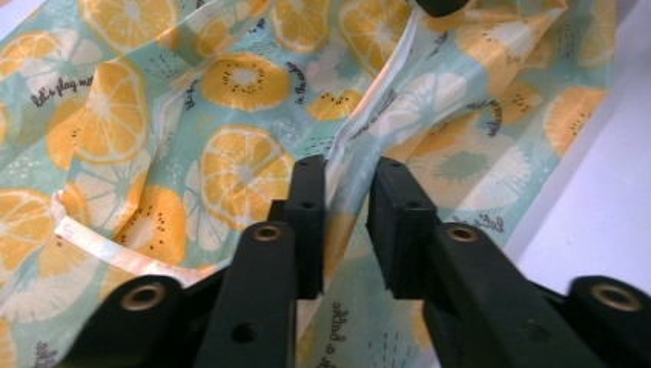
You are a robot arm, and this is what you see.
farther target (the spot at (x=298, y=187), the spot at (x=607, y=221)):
the spot at (x=607, y=221)
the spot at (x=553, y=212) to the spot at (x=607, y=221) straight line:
2.0 centimetres
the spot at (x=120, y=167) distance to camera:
14.8 centimetres
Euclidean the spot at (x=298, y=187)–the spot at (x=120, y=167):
10.4 centimetres
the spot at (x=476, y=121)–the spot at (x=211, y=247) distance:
12.9 centimetres
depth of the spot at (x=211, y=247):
13.9 centimetres
